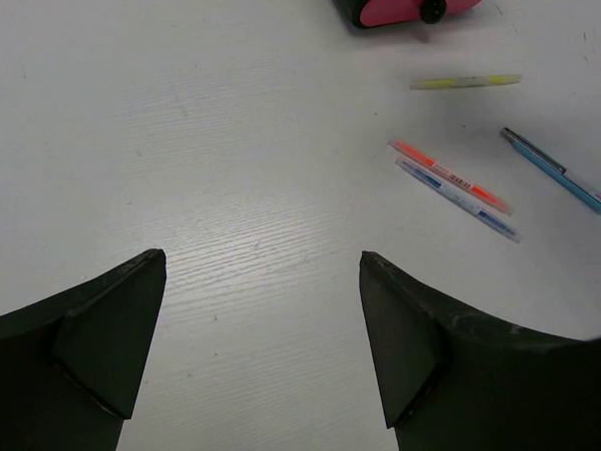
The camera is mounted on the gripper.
On which side, left or right, of the fingers is the black knob at pixel (x=434, y=7)?
=> right
Does the blue-marked pen at pixel (x=407, y=166) lie on the left-hand or right-hand side of the gripper?
=> right
What depth would a depth sensor at the camera report for the blue-marked pen at pixel (x=407, y=166) (cm)? Round it. Digits only.
=> 42
What is the remaining forward travel for the fingers to reach the black knob at pixel (x=434, y=7) (cm)? Round it. Digits only.
=> 38
